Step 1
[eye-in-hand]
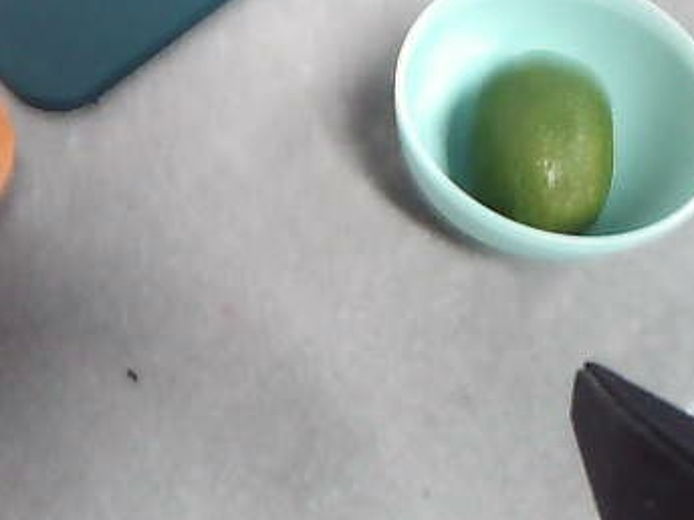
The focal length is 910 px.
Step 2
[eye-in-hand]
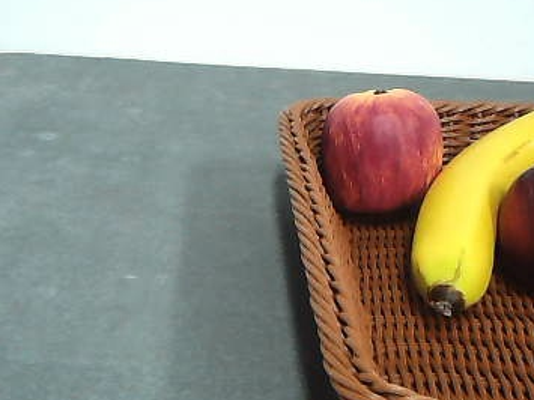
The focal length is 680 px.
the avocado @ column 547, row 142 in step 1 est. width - 0.051 metres
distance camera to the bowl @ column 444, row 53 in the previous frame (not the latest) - 0.405 metres
